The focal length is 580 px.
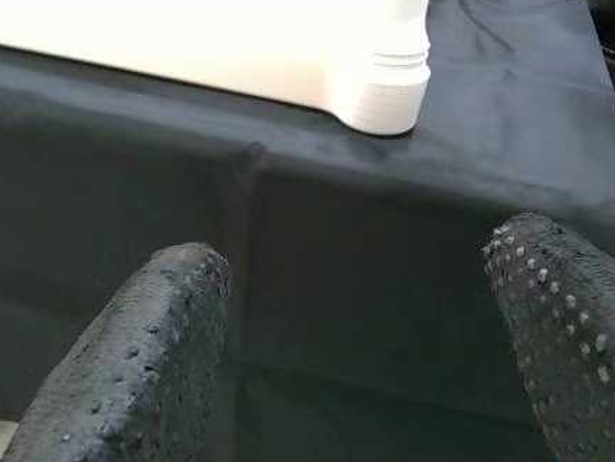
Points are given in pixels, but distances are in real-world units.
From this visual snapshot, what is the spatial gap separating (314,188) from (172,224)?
10.0 cm

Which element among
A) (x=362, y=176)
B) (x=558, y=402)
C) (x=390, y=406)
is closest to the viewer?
(x=558, y=402)

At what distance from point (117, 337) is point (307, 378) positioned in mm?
350

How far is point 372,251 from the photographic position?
335 mm

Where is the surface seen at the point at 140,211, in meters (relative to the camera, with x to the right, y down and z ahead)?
(-0.107, -0.012, 0.366)

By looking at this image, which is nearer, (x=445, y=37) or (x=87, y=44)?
(x=87, y=44)

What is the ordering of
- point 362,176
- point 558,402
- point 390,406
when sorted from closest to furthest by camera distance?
point 558,402 → point 362,176 → point 390,406

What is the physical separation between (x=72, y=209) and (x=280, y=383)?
188 millimetres

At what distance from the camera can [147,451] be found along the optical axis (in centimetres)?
6.5

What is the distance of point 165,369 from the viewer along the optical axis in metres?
0.070

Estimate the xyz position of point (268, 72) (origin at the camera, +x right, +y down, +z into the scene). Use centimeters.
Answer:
(-2.5, -10.0, 36.0)

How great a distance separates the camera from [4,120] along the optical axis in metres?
0.362

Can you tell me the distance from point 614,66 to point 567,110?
0.619 feet

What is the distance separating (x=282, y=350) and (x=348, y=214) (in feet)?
0.395

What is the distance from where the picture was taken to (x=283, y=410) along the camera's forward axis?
1.434 feet

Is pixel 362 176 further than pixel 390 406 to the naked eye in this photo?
No

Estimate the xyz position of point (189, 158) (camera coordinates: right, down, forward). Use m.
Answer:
(-0.070, -0.043, 0.338)

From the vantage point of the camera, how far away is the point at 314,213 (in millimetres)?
332

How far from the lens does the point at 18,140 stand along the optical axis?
1.201ft

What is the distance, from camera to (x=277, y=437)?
458 millimetres

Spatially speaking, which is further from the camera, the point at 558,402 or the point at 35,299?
the point at 35,299

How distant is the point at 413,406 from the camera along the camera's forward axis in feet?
1.297

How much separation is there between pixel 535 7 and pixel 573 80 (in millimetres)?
193
